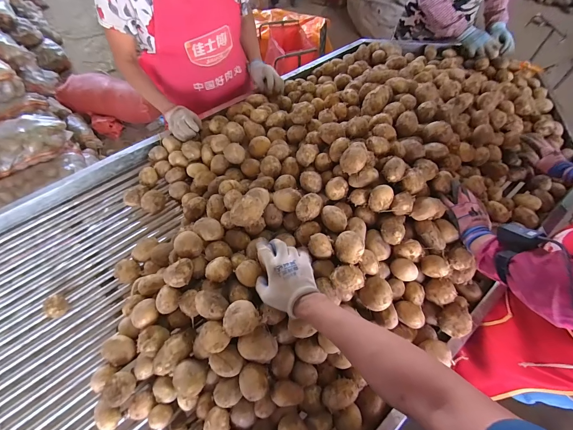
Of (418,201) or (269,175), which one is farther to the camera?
(269,175)

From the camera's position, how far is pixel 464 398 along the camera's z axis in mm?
319

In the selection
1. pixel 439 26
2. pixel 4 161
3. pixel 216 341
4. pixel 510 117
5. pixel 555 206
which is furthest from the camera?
pixel 4 161

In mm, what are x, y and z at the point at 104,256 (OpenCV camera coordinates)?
(-495, 112, 760)

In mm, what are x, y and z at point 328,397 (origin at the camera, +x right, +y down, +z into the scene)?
(78, 341, 523)

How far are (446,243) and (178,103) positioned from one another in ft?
3.097

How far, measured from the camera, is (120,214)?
32.02 inches

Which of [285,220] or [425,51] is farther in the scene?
[425,51]

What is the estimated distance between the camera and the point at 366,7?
2212 mm

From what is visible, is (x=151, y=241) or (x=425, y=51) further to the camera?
(x=425, y=51)

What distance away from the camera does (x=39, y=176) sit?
1439mm

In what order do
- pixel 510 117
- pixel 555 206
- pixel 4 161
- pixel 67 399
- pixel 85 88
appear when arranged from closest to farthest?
pixel 67 399 → pixel 555 206 → pixel 510 117 → pixel 4 161 → pixel 85 88

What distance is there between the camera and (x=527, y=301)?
18.35 inches

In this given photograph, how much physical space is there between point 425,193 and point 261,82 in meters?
0.659

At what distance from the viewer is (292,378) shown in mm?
554

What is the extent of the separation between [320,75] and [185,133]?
58.8 centimetres

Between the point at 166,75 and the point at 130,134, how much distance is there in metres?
1.340

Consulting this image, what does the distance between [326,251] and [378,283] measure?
125mm

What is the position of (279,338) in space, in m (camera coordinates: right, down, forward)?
(-0.014, 0.253, 0.571)

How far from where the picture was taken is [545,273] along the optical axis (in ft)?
1.430

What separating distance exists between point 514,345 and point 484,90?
2.547 ft

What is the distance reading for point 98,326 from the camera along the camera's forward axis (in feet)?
2.220

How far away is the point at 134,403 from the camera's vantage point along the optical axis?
546 millimetres
